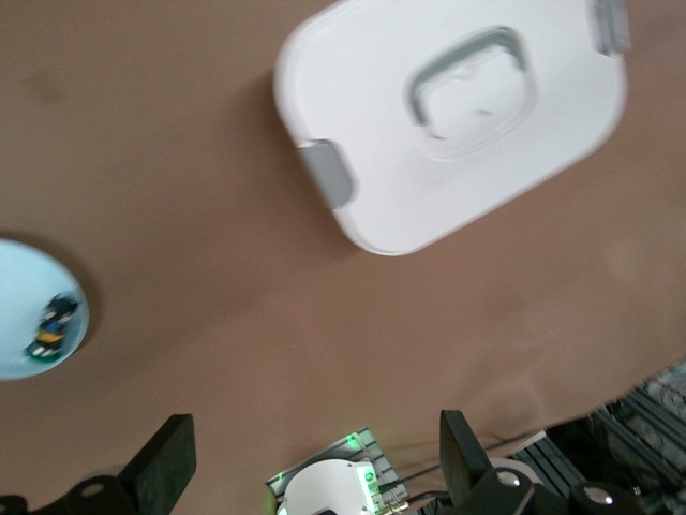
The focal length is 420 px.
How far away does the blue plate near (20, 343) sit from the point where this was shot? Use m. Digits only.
0.524
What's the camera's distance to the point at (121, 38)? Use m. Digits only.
0.438
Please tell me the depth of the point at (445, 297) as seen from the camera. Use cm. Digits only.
66.1
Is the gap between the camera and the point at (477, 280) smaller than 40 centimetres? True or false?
false
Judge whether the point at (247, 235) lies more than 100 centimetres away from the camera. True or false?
false
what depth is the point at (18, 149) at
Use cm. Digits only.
45.2
